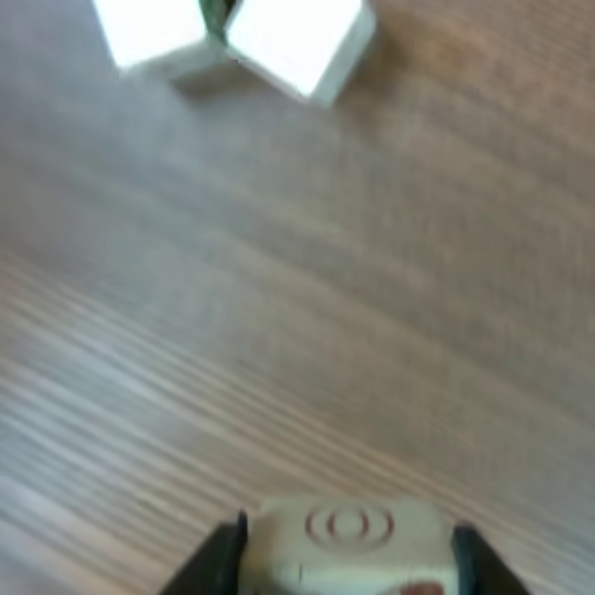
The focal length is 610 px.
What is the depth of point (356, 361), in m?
0.22
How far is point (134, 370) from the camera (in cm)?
23.4
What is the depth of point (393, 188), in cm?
20.2
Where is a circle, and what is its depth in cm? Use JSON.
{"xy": [346, 527], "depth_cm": 8.4}
